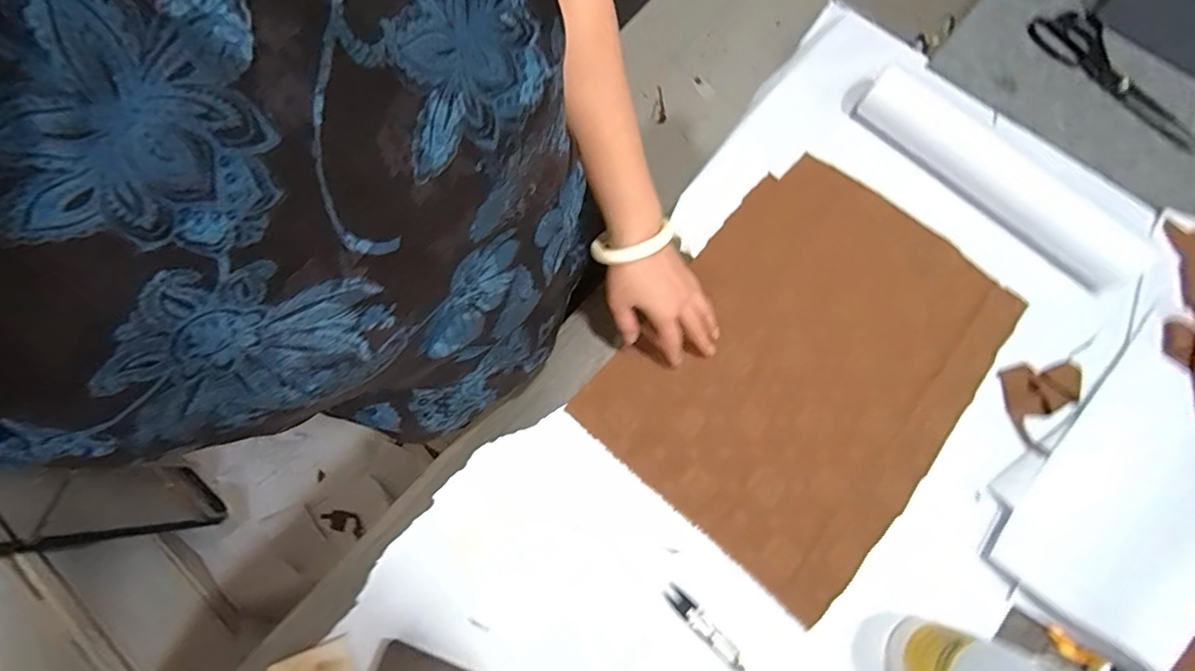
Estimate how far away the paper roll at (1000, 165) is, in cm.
67.7
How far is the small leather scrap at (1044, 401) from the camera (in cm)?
62.6
